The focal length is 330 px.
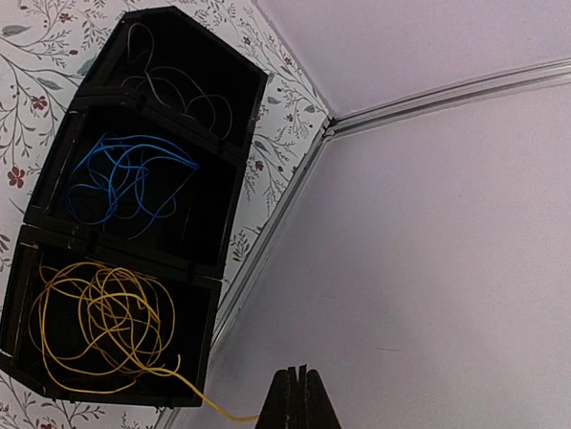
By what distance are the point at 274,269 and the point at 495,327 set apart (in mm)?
313

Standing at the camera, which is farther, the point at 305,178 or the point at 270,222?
the point at 305,178

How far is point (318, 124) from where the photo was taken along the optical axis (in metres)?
0.558

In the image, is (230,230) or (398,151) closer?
(230,230)

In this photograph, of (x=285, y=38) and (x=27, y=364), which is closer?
(x=27, y=364)

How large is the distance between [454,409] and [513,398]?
0.049 meters

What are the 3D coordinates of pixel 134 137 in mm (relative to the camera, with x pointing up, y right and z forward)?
(71, -139, 273)

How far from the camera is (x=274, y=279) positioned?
1.507 feet

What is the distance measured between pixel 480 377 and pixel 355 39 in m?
0.516

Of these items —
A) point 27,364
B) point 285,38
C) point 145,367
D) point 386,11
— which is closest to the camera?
point 27,364

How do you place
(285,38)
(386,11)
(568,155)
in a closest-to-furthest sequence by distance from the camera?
(568,155) < (386,11) < (285,38)

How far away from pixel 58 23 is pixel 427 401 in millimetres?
510

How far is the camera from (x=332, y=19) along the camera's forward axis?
47.9 cm

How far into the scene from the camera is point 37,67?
237mm

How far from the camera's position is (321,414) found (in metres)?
0.067

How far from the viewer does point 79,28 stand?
26.8cm

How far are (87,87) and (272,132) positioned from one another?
279 mm

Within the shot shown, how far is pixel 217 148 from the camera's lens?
0.302 meters

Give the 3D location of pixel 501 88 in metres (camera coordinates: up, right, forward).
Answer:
(0.201, 0.343, 0.414)

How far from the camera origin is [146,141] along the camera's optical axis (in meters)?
0.282

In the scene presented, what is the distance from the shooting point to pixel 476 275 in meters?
0.275

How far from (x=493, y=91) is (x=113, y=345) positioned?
0.615m

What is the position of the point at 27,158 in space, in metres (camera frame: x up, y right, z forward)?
(0.051, -0.237, 0.232)
